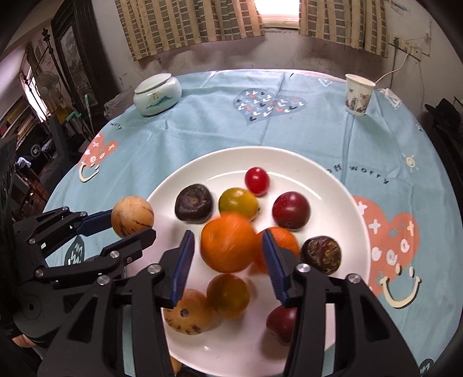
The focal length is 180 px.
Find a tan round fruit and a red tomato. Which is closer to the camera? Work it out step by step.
Tan round fruit: pixel (132, 215), depth ≈ 13.2 cm
Red tomato: pixel (256, 178), depth ≈ 19.8 cm
Depths: 13.2 < 19.8
Answer: tan round fruit
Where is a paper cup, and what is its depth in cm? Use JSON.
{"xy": [359, 88], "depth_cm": 24.6}
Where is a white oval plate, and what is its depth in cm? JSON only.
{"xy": [243, 339], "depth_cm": 12.4}
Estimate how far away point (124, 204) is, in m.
0.135
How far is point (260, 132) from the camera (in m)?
0.299
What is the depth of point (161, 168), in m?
0.282
